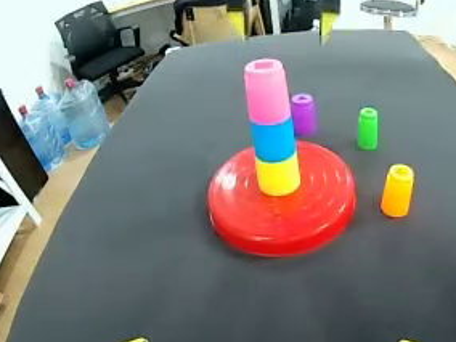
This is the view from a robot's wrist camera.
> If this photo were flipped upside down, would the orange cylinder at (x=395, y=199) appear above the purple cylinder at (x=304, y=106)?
Yes.
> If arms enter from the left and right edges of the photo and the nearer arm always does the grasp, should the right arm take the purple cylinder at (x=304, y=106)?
Yes.
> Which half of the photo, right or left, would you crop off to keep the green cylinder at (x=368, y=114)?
Left.
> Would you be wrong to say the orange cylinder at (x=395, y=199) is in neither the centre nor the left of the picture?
No.
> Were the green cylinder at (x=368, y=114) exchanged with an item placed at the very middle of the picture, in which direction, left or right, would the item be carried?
Right.
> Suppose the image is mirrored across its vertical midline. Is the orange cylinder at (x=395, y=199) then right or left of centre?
Left.
